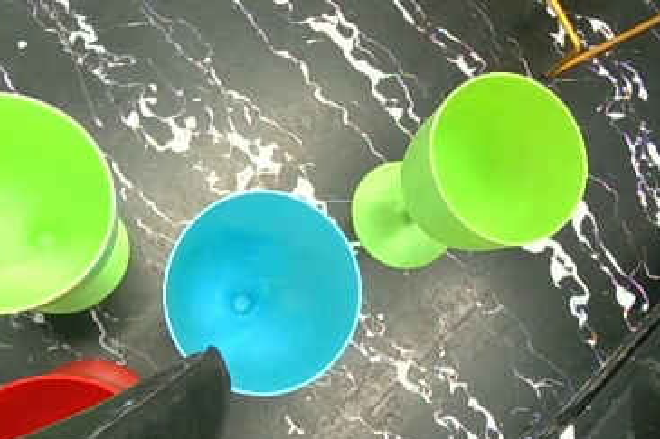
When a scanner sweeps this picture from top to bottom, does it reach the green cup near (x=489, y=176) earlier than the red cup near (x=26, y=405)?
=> Yes
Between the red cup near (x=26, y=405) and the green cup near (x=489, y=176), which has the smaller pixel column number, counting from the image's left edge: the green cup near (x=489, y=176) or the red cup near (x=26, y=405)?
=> The red cup
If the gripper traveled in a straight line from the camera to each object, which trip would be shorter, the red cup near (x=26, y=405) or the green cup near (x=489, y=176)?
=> The red cup
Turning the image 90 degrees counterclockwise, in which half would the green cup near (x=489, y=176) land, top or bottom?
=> Top
